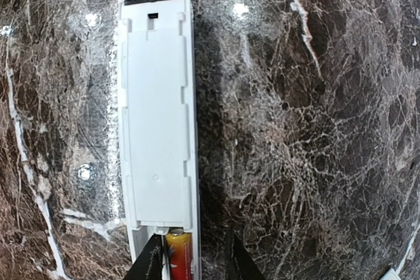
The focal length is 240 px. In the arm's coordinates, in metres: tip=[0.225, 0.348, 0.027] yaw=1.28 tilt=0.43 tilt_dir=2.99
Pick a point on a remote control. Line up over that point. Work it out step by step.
Remote control: pixel (156, 117)
Spot straight below the gripper: (193, 243)
Error right in the picture ≈ -0.012 m
Error up in the picture ≈ 0.055 m
Picture right, in the arm's axes = (cos(yaw), sin(yaw)) = (cos(1.28), sin(1.28)) = (0.287, 0.958)
Picture up, in the arm's axes = (-sin(yaw), cos(yaw)) = (-0.958, 0.287)
Move = error right × picture right + error up × picture up = -0.012 × (0.287, 0.958) + 0.055 × (-0.958, 0.287) = (-0.056, 0.004) m
Target = tip + move = (0.225, 0.348) + (-0.056, 0.004) = (0.169, 0.352) m
Length of the move = √((-0.056)² + 0.004²) = 0.056 m
Lined up before the move (within 0.02 m)? 0.056 ≥ 0.02, so no
